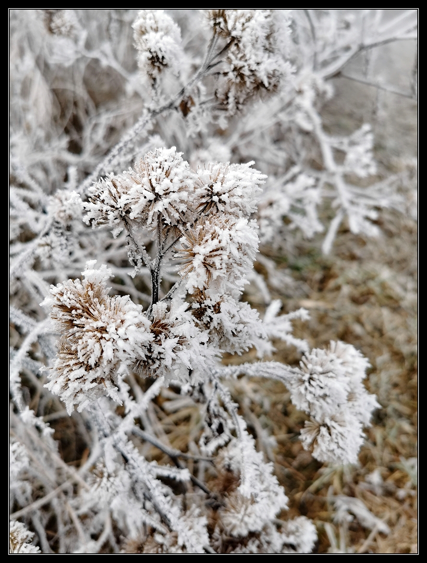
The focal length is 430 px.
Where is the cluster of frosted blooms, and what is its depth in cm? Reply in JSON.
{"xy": [172, 192], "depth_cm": 15.1}
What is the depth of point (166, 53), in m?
0.21
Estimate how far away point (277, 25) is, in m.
0.21
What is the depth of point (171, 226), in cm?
16.0
